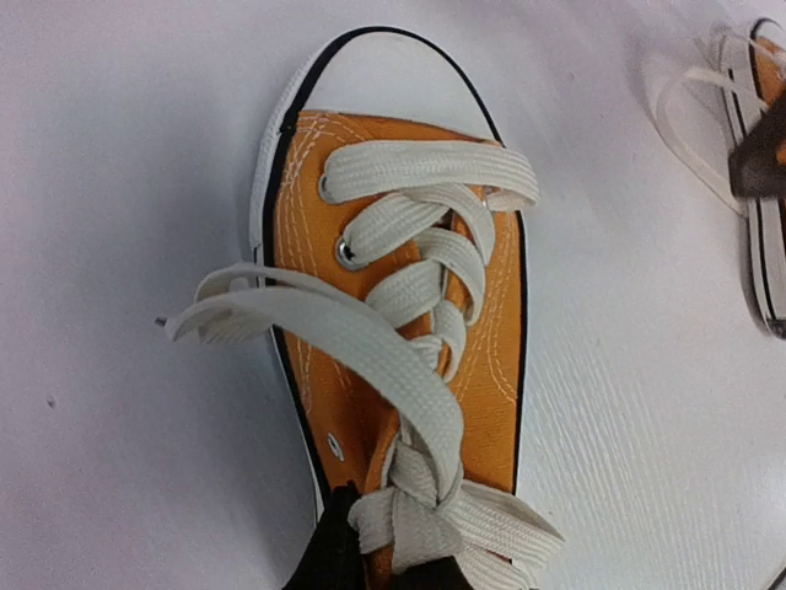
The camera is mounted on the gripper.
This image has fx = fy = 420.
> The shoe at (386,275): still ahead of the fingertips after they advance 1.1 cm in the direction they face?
yes
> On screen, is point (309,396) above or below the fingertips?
above
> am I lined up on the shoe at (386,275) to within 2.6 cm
no
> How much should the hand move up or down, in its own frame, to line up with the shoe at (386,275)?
up 4.7 cm
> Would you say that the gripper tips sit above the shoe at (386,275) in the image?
no
